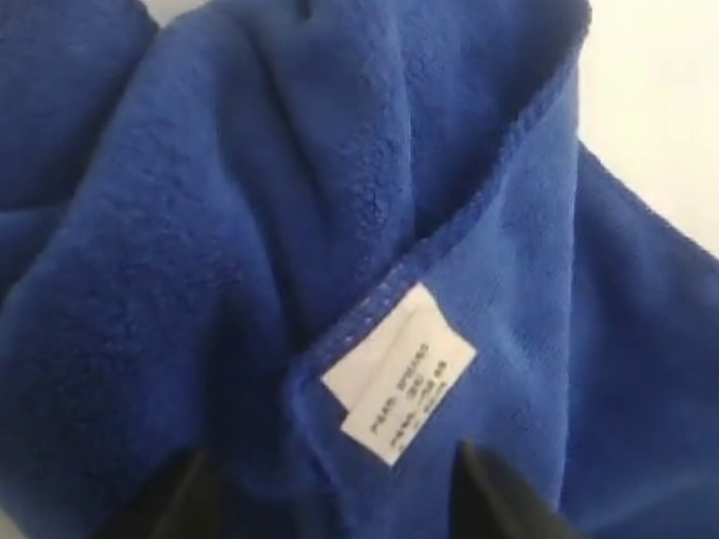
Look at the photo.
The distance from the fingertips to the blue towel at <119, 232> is 5.2 centimetres.
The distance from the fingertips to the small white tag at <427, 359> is 4.0 centimetres.
